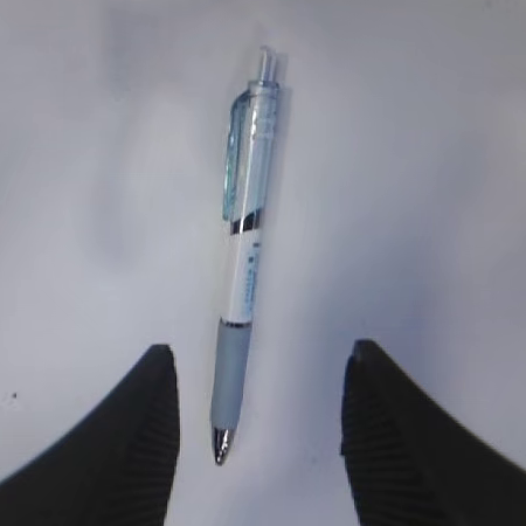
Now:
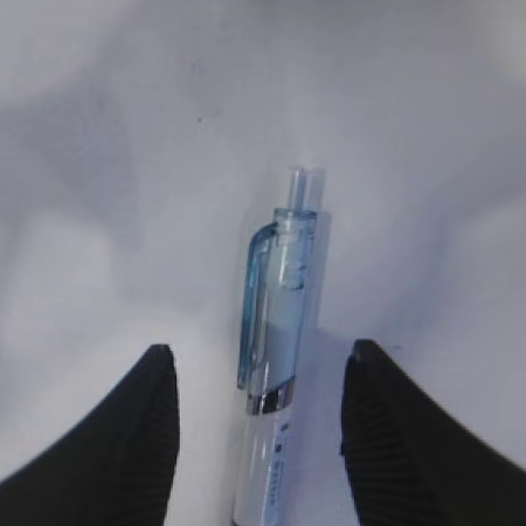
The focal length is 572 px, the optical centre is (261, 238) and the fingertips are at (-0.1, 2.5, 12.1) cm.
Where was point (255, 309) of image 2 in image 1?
[235, 161]
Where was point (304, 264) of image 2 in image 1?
[269, 120]
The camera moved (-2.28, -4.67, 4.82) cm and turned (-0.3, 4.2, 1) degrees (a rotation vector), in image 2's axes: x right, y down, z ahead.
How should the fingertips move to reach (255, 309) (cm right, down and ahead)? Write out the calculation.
Same point in image 1: (235, 161)
Lens distortion: small
With the camera's turn undone = (235, 161) rotated by (0.3, -4.2, -1) degrees = (191, 158)
Shift in y = 158 - 309 = -151 px
Pixels from centre = 158 - 238 = -80 px
Depth = (focal length × move down - pixels from centre × move ahead) / shift = (572 × (-4.67) - (-80) × 4.82) / (-151) = (-2671.24 - (-385.6)) / (-151) = -2285.64 / (-151) = 15.1 cm
Right of the camera = (x - centre x) × depth / focal length = (255 - 261) × 15.1 / 572 = -0.2 cm
Down from the camera = (y - centre y) × depth / focal length = (309 - 238) × 15.1 / 572 = 1.9 cm
From the fingertips = (right, down, depth) - fingertips = (-0.2, 1.9, 15.1) - (-0.1, 2.5, 12.1) = (-0.1, -0.6, 3.0) cm
Is that point where the fingertips would close? no
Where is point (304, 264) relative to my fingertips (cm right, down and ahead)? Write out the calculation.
Same point in image 1: (269, 120)
Lens distortion: small
With the camera's turn undone = (269, 120) rotated by (0.3, -4.2, -1) degrees = (225, 117)
Shift in y = 117 - 264 = -147 px
Pixels from centre = 117 - 238 = -121 px
Depth = (focal length × move down - pixels from centre × move ahead) / shift = (572 × (-4.67) - (-121) × 4.82) / (-147) = (-2671.24 - (-583.22)) / (-147) = -2088.02 / (-147) = 14.2 cm
Right of the camera = (x - centre x) × depth / focal length = (304 - 261) × 14.2 / 572 = 1.1 cm
Down from the camera = (y - centre y) × depth / focal length = (264 - 238) × 14.2 / 572 = 0.6 cm
From the fingertips = (right, down, depth) - fingertips = (1.1, 0.6, 14.2) - (-0.1, 2.5, 12.1) = (1.2, -1.9, 2.1) cm
Is that point where the fingertips would close? no
